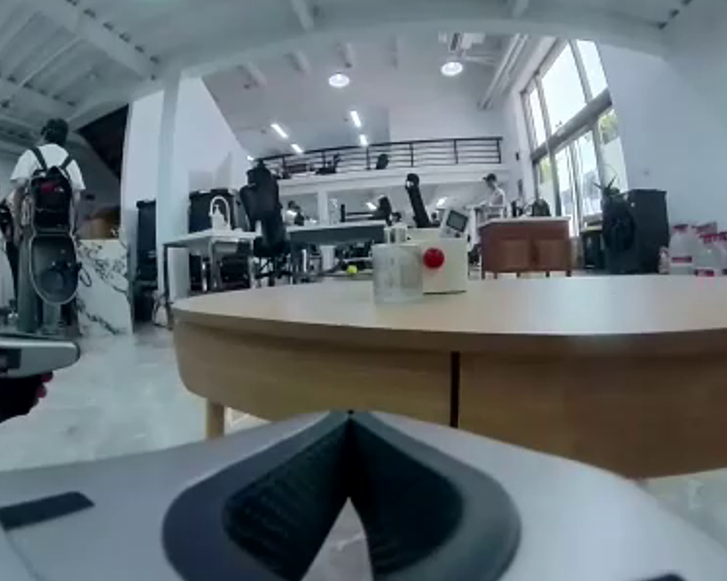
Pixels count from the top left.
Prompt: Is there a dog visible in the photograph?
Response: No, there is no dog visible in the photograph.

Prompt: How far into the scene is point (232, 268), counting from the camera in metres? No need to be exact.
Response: Approximately 2.8 m

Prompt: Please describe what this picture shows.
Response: The picture shows a gripper in front of a light wooden table holding a clear container and a pale box, inside a spacious white workspace with desks, people, large windows and an upper level with a railing.

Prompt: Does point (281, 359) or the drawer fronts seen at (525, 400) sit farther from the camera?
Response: Point (281, 359)

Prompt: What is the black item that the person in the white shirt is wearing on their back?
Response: A backpack.

